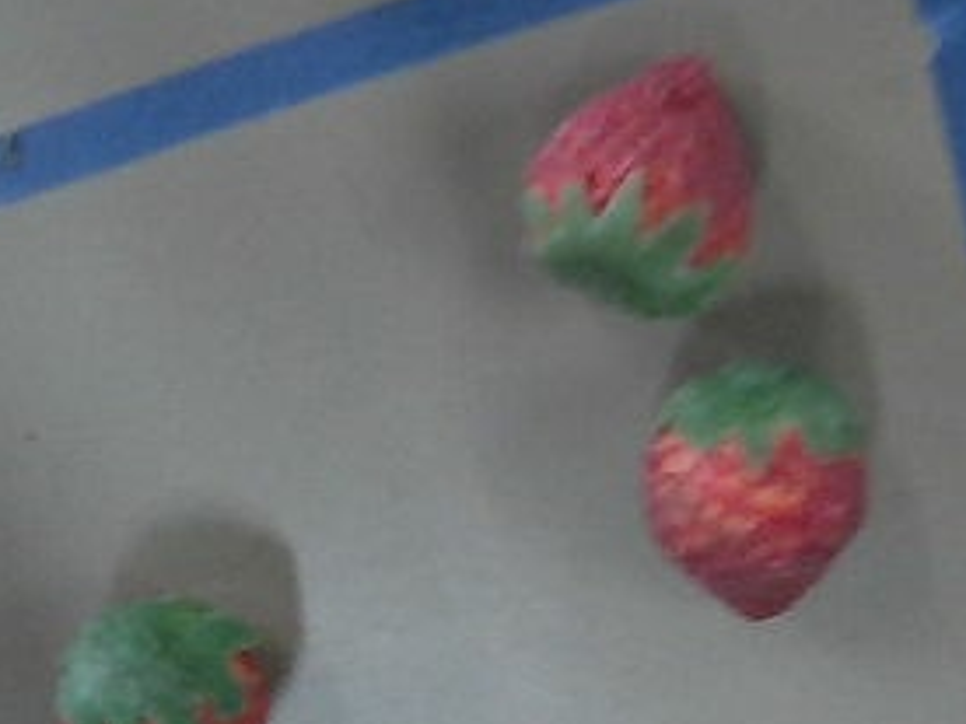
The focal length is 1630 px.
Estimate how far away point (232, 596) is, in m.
0.25
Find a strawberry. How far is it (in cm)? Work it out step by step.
Pixel: (754, 466)
Edge pixels: (681, 569), (825, 384)
Size in pixels = √((825 − 681)² + (569 − 384)²) = 234 px
Physical size ≈ 3.2 cm
Depth = focal length × physical size / size in pixels = 1630 × 3.2 / 234 = 22.3 cm
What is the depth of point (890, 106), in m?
0.23
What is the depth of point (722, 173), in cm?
21.4
